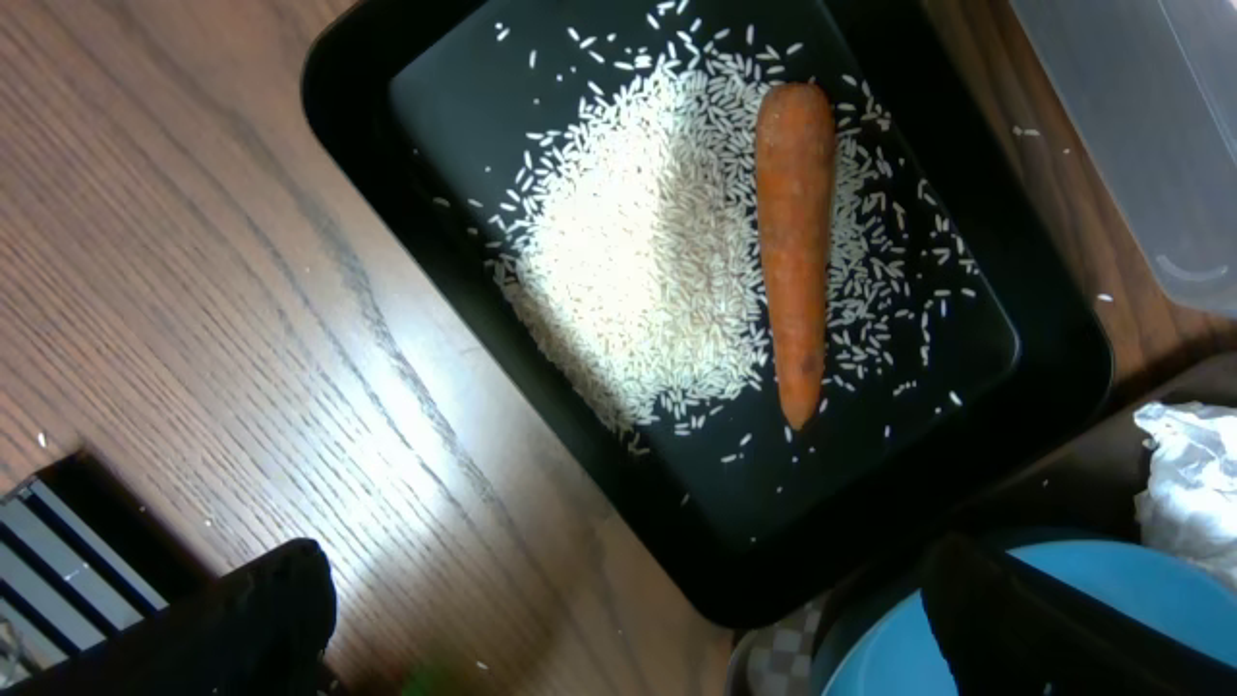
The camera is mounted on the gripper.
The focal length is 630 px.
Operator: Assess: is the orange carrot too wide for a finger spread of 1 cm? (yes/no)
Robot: yes
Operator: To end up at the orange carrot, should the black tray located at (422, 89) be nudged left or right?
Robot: right
